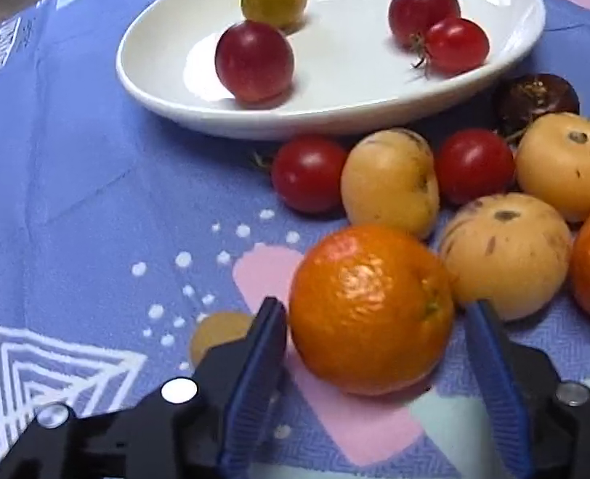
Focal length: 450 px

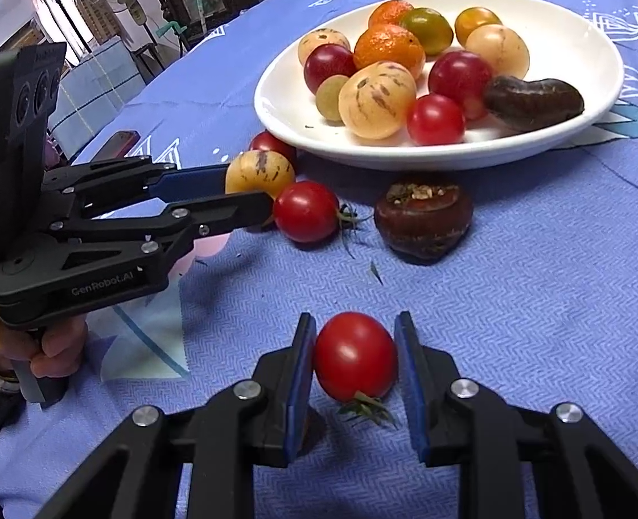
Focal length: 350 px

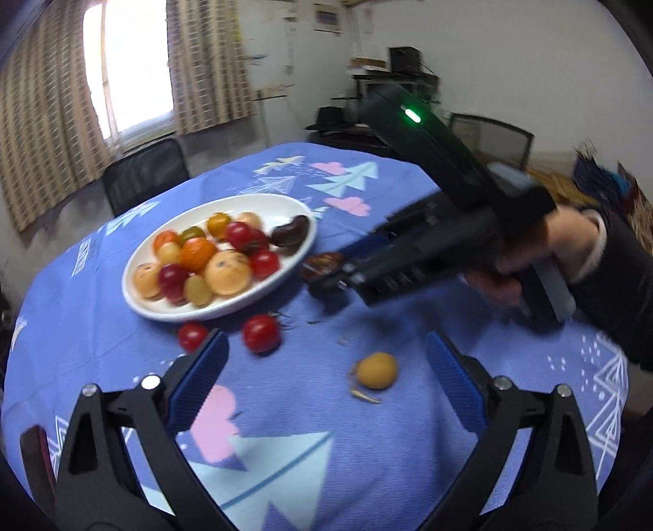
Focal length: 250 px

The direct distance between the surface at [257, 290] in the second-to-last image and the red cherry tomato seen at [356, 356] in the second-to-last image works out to 7.9 cm.
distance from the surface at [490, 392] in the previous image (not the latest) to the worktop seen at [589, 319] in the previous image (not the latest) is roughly 6.8 cm
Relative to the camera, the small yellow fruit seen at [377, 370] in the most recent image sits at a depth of 15.0 cm.
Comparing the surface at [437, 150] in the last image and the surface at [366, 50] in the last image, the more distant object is the surface at [366, 50] in the last image.
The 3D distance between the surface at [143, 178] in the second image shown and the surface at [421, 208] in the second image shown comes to 15.3 cm.
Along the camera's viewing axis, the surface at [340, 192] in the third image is 43.1 cm out.
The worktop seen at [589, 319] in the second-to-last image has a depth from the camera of 10.0 cm.
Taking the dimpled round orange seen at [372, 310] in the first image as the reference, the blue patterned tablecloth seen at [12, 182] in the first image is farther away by 12.3 cm.
